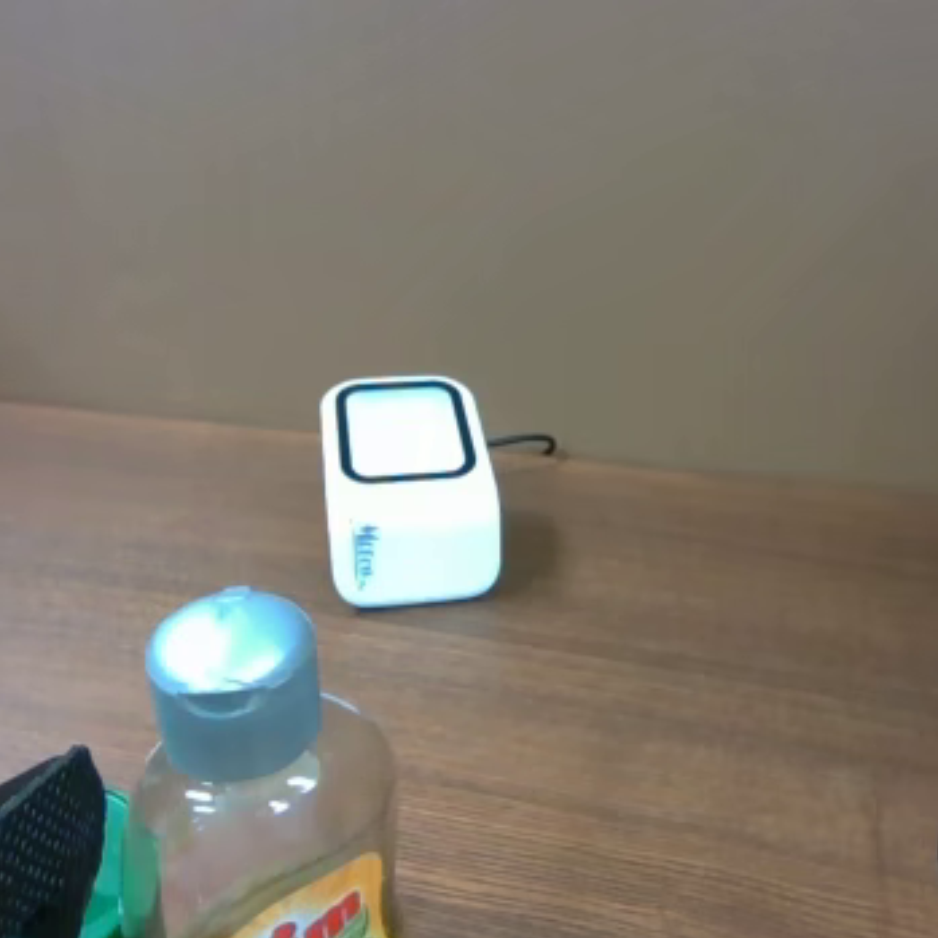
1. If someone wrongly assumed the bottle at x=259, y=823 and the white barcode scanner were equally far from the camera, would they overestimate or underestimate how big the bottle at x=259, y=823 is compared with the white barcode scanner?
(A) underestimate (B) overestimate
(B) overestimate
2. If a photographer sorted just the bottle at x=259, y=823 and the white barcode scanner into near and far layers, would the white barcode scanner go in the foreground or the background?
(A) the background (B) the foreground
(A) the background
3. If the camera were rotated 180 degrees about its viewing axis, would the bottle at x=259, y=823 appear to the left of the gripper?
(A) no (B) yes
(A) no
